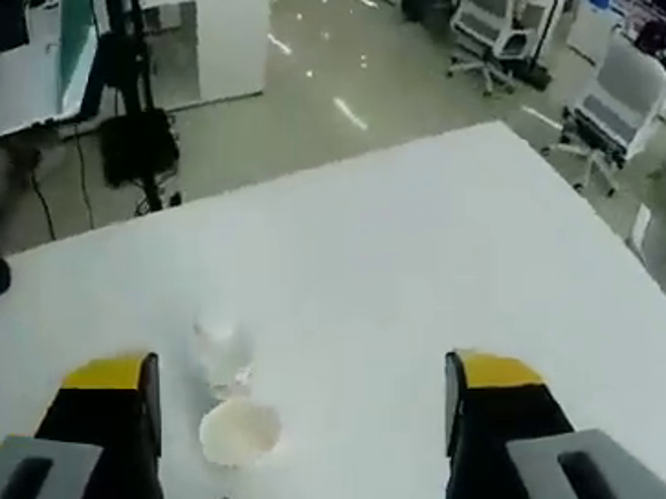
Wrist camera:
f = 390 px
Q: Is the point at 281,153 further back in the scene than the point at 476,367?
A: Yes
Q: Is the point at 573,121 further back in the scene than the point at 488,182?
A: Yes
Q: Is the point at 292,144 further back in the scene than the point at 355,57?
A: No
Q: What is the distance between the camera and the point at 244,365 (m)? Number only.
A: 0.34
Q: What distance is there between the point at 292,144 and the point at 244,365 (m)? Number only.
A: 1.63
